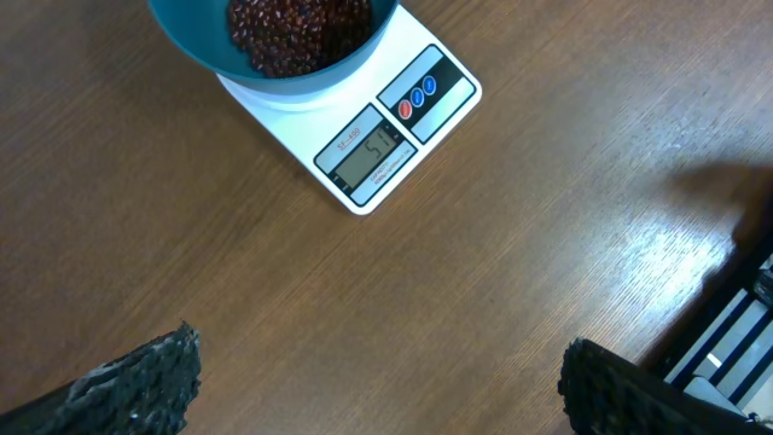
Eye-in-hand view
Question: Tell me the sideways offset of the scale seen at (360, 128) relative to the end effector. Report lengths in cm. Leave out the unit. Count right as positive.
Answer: -2.2

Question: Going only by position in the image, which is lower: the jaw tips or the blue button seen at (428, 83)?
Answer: the jaw tips

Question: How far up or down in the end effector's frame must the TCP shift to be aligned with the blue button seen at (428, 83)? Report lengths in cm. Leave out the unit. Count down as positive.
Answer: -2.9

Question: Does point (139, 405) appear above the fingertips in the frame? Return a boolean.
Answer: false

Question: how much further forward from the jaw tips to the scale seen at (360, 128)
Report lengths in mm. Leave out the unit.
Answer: 247

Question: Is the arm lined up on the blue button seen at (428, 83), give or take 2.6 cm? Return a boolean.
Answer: false

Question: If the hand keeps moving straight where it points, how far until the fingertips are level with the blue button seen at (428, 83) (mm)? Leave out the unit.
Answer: 270

